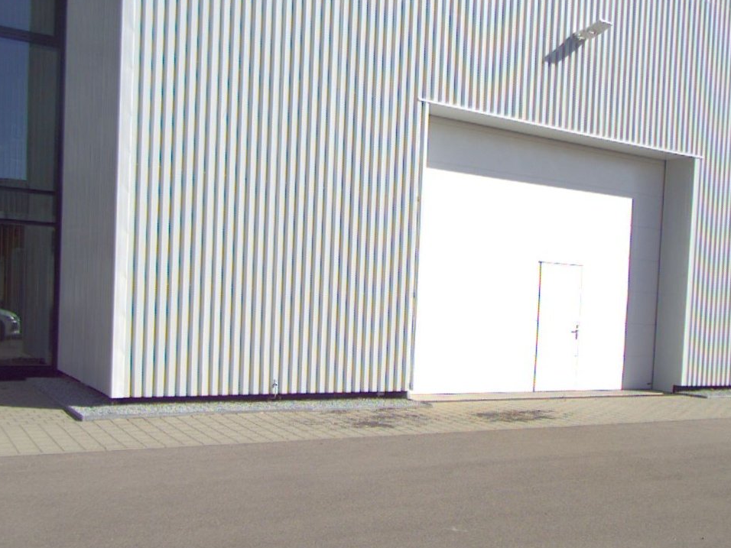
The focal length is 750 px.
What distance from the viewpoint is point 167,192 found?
375 inches

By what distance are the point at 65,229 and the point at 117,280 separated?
3.21 meters

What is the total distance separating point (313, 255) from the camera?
10667 mm

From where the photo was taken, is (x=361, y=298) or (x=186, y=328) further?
(x=361, y=298)

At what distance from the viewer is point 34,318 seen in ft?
39.8

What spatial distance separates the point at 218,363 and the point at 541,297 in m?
6.63

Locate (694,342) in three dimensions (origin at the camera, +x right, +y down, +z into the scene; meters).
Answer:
(6.43, 1.31, 15.35)

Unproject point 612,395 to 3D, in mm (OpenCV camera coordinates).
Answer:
(4212, 2013, 13188)

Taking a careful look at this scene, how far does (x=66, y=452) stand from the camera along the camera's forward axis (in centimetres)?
653

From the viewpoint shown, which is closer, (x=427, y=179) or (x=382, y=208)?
(x=382, y=208)

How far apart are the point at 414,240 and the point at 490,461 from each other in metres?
4.66

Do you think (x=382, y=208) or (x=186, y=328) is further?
(x=382, y=208)

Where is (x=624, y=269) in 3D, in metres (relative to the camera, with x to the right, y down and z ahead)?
(5.01, -0.06, 15.23)

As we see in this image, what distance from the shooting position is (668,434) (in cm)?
965

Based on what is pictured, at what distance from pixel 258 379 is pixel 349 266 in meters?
2.09

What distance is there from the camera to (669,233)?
15.4 m

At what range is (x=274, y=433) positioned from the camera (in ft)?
26.2

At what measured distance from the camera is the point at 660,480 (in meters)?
7.22

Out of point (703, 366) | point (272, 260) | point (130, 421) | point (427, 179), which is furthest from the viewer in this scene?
point (703, 366)

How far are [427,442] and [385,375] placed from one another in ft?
10.7

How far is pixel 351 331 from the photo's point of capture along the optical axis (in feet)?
36.1

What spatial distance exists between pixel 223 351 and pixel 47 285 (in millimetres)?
4291

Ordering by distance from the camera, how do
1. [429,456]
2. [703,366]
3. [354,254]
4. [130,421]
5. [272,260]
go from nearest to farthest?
[429,456], [130,421], [272,260], [354,254], [703,366]
